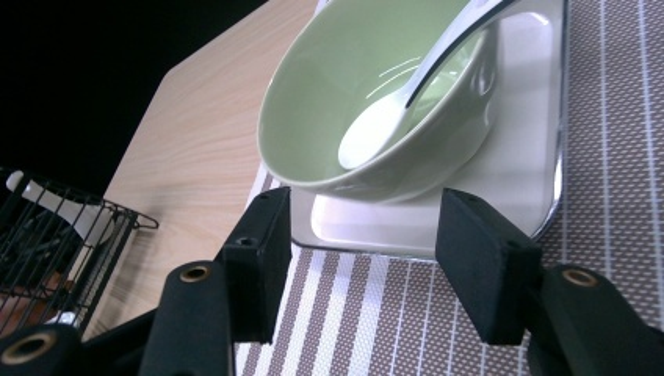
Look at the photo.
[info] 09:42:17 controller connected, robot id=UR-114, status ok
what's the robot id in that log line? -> UR-114
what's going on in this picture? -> a gripper with two black jaws is in front of a pale green bowl with a white spoon in it, sitting on a white tray over a striped placemat, with a black wire basket off to the left.
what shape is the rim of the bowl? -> it's round, though it looks oval from this angle.
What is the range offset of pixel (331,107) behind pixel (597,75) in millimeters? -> approx. 57 millimeters
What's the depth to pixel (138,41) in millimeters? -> approx. 1228 millimeters
